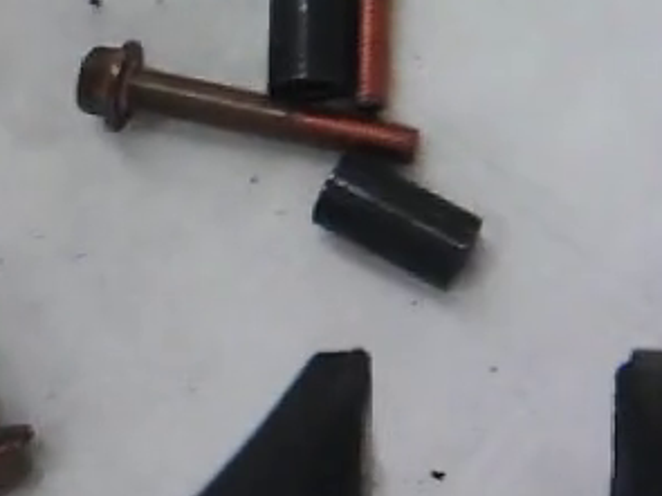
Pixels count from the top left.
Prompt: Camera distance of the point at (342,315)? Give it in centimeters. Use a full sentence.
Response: The distance from the camera to the point at (342,315) is 25.9 cm.

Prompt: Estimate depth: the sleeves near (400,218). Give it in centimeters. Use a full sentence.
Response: In this image, the depth of the sleeves near (400,218) is roughly 24.3 cm.

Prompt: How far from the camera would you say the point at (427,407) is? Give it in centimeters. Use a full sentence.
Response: The estimated depth of the point at (427,407) from the camera is 25.5 cm.

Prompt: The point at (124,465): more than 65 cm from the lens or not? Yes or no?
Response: No.

